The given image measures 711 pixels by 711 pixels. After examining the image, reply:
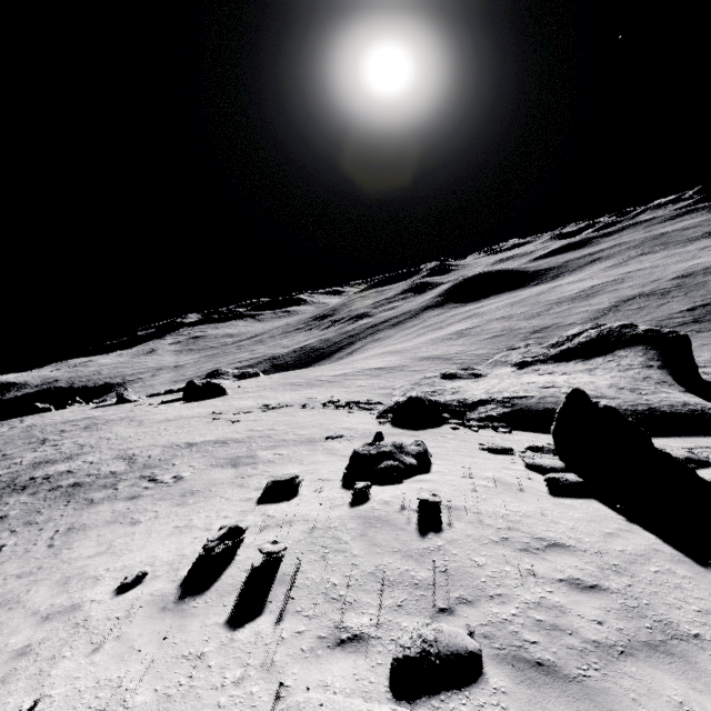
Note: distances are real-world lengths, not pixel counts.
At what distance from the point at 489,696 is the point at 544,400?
71.4 ft

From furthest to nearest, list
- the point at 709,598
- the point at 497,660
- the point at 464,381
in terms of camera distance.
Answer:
1. the point at 464,381
2. the point at 709,598
3. the point at 497,660

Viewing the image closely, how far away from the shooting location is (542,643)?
15.2ft

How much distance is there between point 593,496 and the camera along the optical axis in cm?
915

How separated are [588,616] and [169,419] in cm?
3368

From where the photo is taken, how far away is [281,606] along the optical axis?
5898 millimetres

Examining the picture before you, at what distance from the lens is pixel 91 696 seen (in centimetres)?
446

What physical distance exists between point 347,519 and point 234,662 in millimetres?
3676

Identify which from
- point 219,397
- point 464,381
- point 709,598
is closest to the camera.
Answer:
point 709,598

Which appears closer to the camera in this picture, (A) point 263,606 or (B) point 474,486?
(A) point 263,606

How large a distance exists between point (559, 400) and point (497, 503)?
17.0 meters

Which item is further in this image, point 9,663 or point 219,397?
point 219,397

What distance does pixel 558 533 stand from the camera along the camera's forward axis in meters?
7.18

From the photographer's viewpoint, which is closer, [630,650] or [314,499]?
[630,650]

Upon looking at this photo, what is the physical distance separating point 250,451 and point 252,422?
8.69 m

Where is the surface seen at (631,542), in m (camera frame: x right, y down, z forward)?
(5.33, 3.61, 6.86)

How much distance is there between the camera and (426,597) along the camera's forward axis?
566 cm

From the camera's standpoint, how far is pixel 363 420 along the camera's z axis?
2572cm

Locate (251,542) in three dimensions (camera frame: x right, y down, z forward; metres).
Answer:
(-2.32, 4.19, 7.96)

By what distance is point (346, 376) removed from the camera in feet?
178

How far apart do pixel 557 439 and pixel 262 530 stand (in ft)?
31.1

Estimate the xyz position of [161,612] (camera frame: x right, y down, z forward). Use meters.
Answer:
(-3.34, 4.44, 6.13)

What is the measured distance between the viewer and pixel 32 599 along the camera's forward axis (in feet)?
25.8
